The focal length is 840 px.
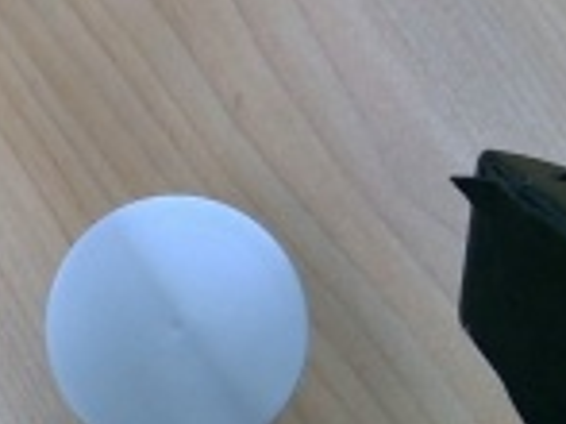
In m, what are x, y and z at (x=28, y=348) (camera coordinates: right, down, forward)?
(-0.054, 0.029, 0.175)

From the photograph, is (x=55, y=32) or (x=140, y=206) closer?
(x=140, y=206)

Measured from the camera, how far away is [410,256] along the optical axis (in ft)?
0.621

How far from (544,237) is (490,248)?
0.034 feet

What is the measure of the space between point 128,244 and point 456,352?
3.52 inches

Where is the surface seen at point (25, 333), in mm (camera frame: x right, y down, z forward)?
(-55, 26, 175)

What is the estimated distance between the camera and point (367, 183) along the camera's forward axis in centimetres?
18.9

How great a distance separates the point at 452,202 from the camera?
192 millimetres

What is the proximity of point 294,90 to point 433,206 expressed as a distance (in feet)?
0.129

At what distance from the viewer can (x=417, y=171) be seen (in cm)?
19.1

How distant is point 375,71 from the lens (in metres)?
0.191

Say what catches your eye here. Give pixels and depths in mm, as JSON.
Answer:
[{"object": "round white cap", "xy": [175, 325], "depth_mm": 128}]

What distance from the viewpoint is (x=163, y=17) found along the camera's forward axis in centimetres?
18.4

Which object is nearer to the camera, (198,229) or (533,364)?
(533,364)

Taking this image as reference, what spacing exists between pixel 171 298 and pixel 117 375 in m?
0.014

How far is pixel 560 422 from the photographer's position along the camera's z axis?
0.285 ft

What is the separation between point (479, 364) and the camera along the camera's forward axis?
19.0cm
